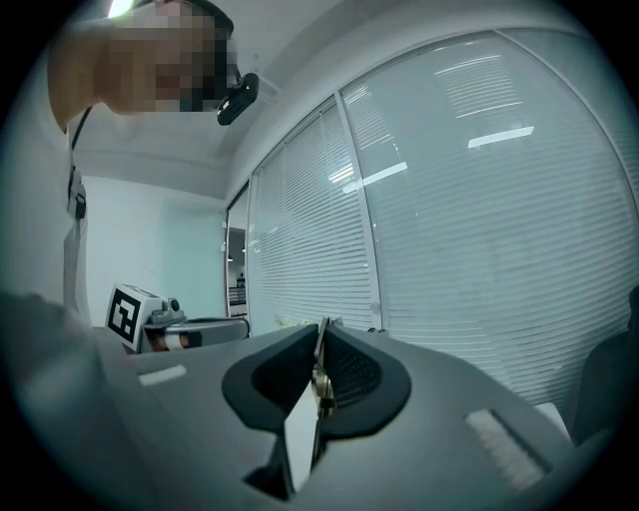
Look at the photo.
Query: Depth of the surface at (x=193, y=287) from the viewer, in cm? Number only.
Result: 154.2
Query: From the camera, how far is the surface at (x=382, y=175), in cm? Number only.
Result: 50.5
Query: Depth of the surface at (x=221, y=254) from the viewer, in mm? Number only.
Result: 1900
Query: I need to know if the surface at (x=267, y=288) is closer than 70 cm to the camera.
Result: no
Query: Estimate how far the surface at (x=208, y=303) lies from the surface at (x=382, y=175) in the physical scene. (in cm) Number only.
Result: 224.7
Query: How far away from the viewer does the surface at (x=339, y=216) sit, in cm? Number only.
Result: 64.4
